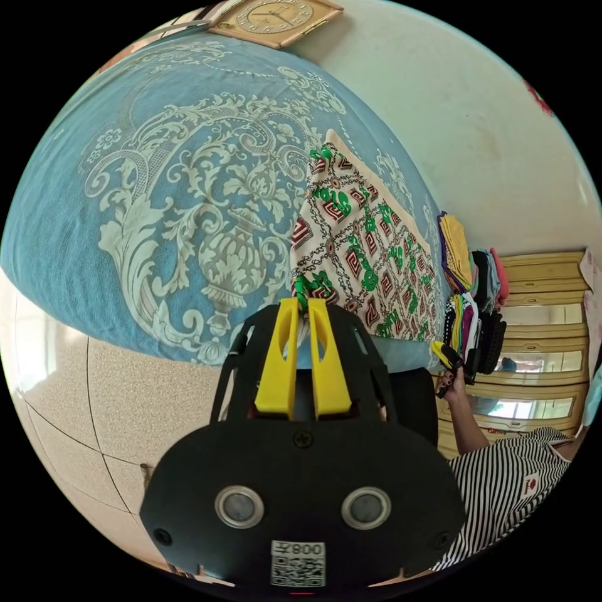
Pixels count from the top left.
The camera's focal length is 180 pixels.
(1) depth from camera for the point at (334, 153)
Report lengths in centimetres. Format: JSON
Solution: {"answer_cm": 30.9}
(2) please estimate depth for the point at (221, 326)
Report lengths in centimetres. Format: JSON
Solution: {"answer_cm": 20.3}
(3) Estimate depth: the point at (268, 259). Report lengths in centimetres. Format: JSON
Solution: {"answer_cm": 24.6}
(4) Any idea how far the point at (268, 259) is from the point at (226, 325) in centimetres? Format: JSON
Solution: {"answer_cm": 10.9}
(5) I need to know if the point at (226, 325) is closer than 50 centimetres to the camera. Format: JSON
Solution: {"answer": true}
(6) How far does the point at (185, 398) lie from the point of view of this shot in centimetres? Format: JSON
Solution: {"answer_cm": 73.9}
